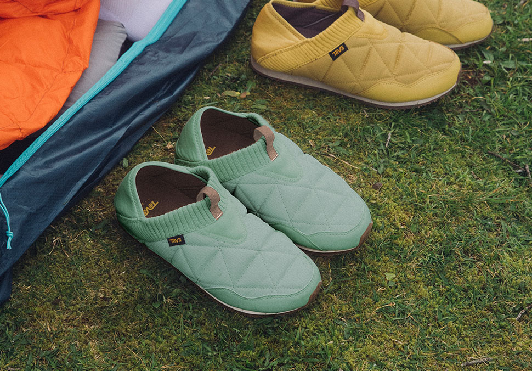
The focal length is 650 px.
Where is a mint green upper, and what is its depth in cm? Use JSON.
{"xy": [223, 247], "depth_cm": 73.9}
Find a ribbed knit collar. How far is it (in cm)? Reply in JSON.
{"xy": [177, 215], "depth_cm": 72.8}
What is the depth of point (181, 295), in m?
0.779
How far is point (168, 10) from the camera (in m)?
0.854
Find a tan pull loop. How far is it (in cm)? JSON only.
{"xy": [268, 139], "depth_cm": 75.3}
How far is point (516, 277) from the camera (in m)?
0.790
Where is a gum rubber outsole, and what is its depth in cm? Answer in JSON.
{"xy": [338, 92], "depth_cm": 90.3}
